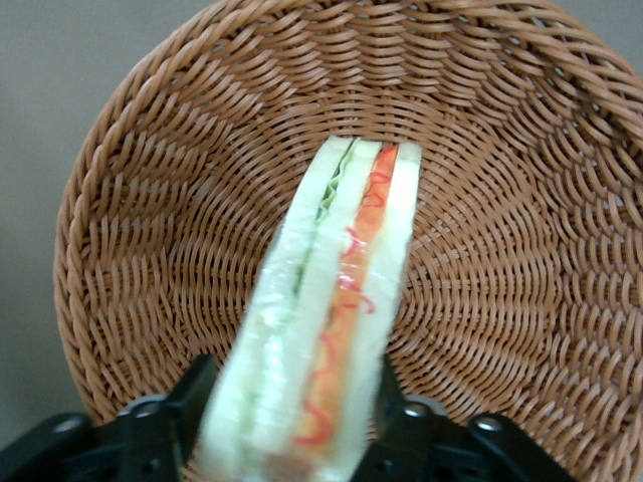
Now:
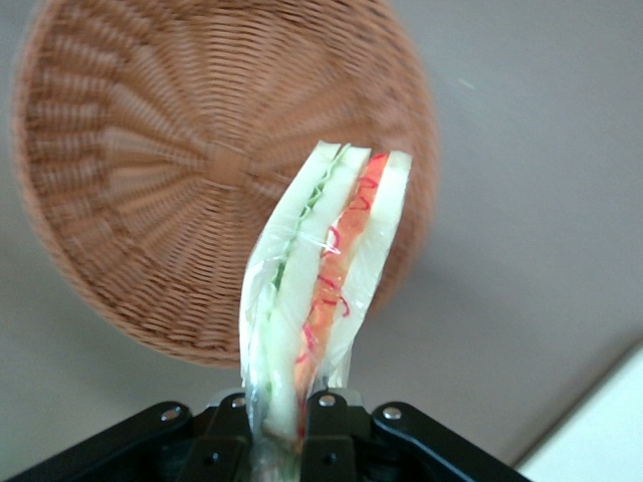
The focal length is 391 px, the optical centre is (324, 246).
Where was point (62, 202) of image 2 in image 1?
[110, 272]
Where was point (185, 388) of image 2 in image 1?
out of view
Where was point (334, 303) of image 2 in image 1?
moved
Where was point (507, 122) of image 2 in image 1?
out of view
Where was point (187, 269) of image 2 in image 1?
hidden
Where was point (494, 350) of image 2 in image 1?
out of view
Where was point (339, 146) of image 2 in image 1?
moved
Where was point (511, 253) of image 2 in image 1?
out of view
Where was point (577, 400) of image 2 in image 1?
out of view
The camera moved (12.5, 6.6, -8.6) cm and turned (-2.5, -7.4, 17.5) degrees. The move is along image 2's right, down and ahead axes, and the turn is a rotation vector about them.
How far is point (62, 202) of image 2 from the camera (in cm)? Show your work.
Match in image 1: (110, 272)
Lens distortion: small
Corrected for the turn = (110, 272) rotated by (2.5, 7.4, -17.5) degrees = (186, 306)
Shift in x = 186 - 62 = 124 px
Pixels from centre = 186 - 324 = -138 px
Depth = (focal length * move right - pixels from centre * move ahead) / shift = (391 * 12.5 - (-138) * (-8.6)) / 124 = (4887.5 - 1186.8) / 124 = 3700.7 / 124 = 29.8 cm
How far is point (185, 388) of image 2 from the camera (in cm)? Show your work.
Match in image 1: out of view, so can't triangulate
Estimated depth ~ 36.6 cm
